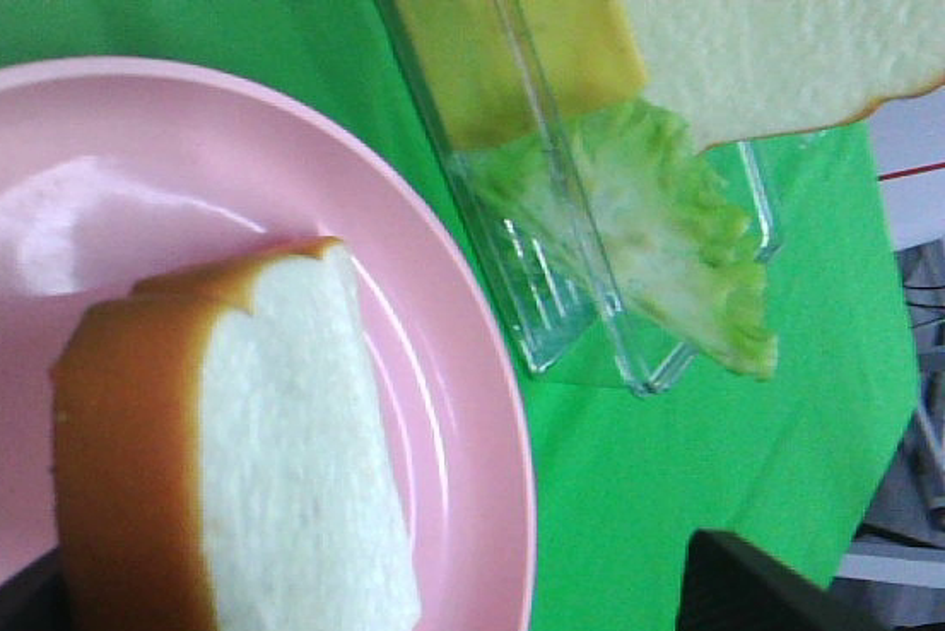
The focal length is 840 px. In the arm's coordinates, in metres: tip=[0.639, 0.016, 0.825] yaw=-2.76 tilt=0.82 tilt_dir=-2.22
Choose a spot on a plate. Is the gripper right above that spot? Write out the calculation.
Plate: at (24, 188)
Going straight down, the gripper lands at: (103, 517)
Gap right in the picture ≈ -0.021 m
Gap up in the picture ≈ 0.070 m
Picture right, in the arm's axes = (cos(yaw), sin(yaw)) = (cos(-2.76), sin(-2.76)) = (-0.928, -0.372)
Picture up, in the arm's axes = (-sin(yaw), cos(yaw)) = (0.372, -0.928)
Move = gap right * picture right + gap up * picture up = -0.021 * (-0.928, -0.372) + 0.070 * (0.372, -0.928) = (0.046, -0.057) m
Target = tip + move = (0.639, 0.016) + (0.046, -0.057) = (0.685, -0.041) m
Length of the move = sqrt(0.046^2 + (-0.057)^2) = 0.073 m
Lined up (within 0.02 m)? 0.073 >= 0.02, so no
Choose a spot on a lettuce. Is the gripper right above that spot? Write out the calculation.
Lettuce: at (677, 240)
Going straight down, the gripper lands at: (103, 517)
Gap right in the picture ≈ 0.128 m
Gap up in the picture ≈ 0.072 m
Picture right, in the arm's axes = (cos(yaw), sin(yaw)) = (cos(-2.76), sin(-2.76)) = (-0.928, -0.372)
Picture up, in the arm's axes = (-sin(yaw), cos(yaw)) = (0.372, -0.928)
Move = gap right * picture right + gap up * picture up = 0.128 * (-0.928, -0.372) + 0.072 * (0.372, -0.928) = (-0.092, -0.114) m
Target = tip + move = (0.639, 0.016) + (-0.092, -0.114) = (0.547, -0.098) m
Length of the move = sqrt((-0.092)^2 + (-0.114)^2) = 0.146 m
Lined up (within 0.02 m)? 0.146 >= 0.02, so no
